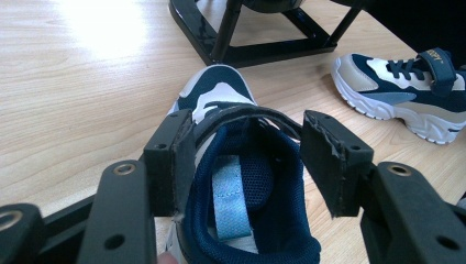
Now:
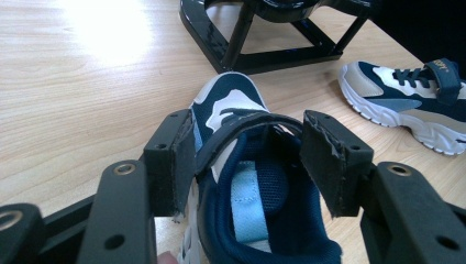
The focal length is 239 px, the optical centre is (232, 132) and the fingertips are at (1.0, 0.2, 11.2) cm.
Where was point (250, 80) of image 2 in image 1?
[237, 73]
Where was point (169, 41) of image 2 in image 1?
[158, 34]
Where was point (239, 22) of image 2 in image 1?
[226, 13]
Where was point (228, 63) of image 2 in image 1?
[217, 56]
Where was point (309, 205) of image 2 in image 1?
[292, 199]
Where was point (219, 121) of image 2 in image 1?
[202, 115]
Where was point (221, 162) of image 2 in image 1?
[199, 157]
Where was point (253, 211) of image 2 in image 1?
[235, 207]
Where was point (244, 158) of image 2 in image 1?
[226, 153]
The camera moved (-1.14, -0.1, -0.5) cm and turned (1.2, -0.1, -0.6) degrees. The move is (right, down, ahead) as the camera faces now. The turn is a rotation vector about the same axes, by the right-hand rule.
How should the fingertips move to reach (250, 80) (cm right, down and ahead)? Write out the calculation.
In image 1: (237, 73)
Lens distortion: small, but the point shifts too little to triangulate reliably
Depth by eye ≈ 24.3 cm
Right of the camera ≈ 1.7 cm
Down from the camera ≈ -5.2 cm
Offset = (right, down, depth) - fingertips = (1.7, -5.2, 24.3) - (1.0, 0.2, 11.2) = (0.7, -5.4, 13.1) cm
Is that point where the fingertips would close? no
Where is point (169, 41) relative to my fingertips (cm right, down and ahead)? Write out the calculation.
In image 1: (158, 34)
Lens distortion: small
With the camera's turn undone = (158, 34) rotated by (-1.2, 0.1, 0.6) degrees = (160, 39)
Parallax in x = 160 - 169 = -9 px, too small to triangulate
Depth by eye ≈ 31.4 cm
Right of the camera = (x - centre x) × depth / focal length = (169 - 232) × 31.4 / 239 = -8.3 cm
Down from the camera = (y - centre y) × depth / focal length = (41 - 132) × 31.4 / 239 = -12.0 cm
Offset = (right, down, depth) - fingertips = (-8.3, -12.0, 31.4) - (1.0, 0.2, 11.2) = (-9.3, -12.2, 20.2) cm
Is that point where the fingertips would close? no
